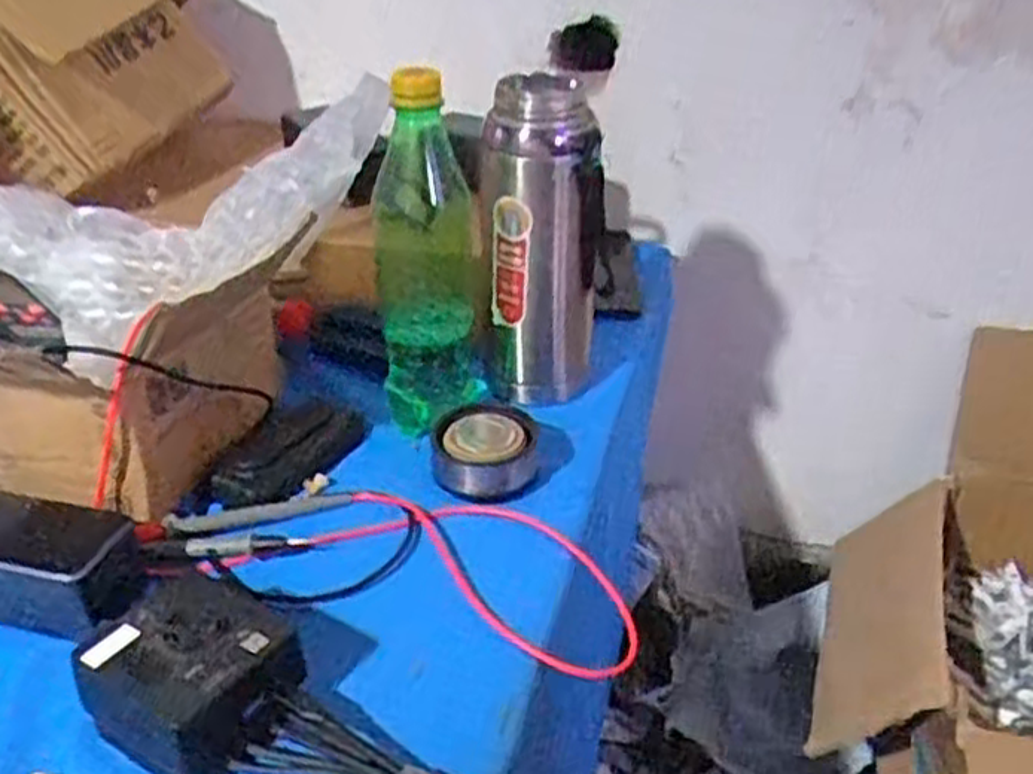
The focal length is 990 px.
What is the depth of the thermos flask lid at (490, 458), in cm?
63.0
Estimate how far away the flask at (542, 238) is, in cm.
68.1
